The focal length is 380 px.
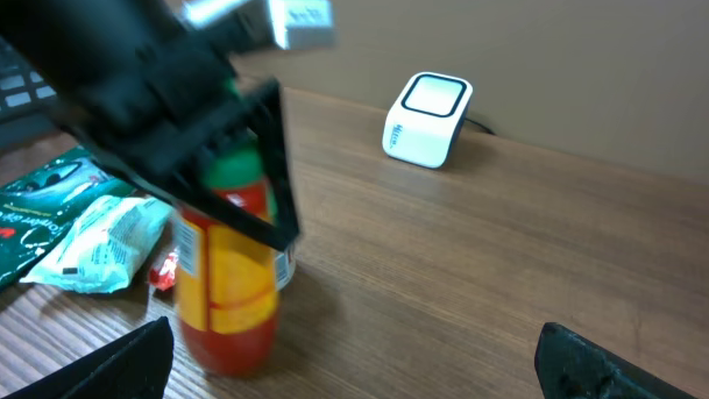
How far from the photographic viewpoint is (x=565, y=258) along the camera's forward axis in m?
0.370

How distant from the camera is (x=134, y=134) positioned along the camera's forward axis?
0.128 m

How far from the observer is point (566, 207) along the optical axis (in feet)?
1.455

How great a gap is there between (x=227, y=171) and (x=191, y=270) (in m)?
0.061

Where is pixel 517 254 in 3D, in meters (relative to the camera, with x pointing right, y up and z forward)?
(0.161, -0.054, 0.372)

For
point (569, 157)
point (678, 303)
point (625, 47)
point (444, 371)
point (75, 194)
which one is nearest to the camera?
point (444, 371)

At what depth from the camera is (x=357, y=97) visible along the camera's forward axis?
67.9cm

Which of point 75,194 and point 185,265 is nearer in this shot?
point 185,265

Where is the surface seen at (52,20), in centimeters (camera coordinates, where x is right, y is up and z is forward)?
(-10.0, 5.9, 12.5)

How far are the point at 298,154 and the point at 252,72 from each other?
13.31 inches

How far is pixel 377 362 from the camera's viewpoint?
0.878 feet

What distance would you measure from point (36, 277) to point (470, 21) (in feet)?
1.879

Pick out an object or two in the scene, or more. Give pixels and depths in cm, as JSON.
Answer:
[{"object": "bottle", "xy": [225, 290], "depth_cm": 19.6}, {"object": "green cap", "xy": [238, 169], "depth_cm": 17.3}]

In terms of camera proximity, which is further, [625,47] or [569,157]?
[569,157]

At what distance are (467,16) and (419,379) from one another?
48.8cm

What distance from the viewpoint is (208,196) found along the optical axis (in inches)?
5.68

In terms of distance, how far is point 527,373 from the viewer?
0.875ft

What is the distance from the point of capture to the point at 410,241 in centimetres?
37.8
